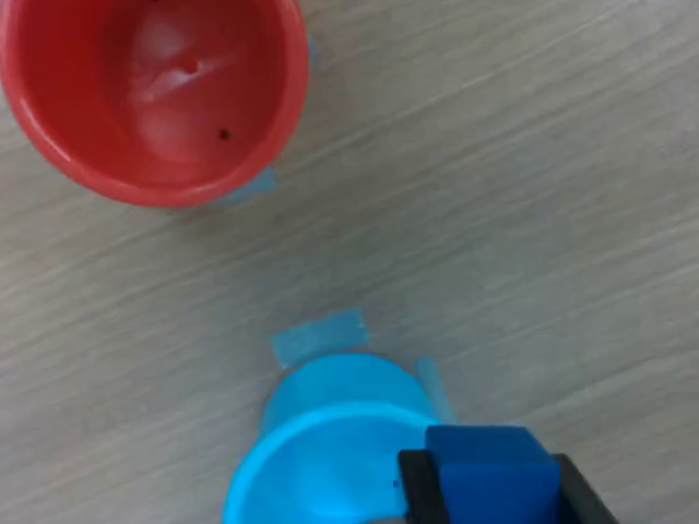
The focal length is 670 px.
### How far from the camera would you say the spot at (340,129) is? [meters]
0.289 m

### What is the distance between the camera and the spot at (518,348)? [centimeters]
31.8 cm

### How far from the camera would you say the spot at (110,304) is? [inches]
11.9 in

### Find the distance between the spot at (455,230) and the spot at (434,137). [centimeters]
4.3 cm

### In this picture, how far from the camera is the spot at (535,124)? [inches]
11.6 in

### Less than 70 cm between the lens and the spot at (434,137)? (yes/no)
Yes

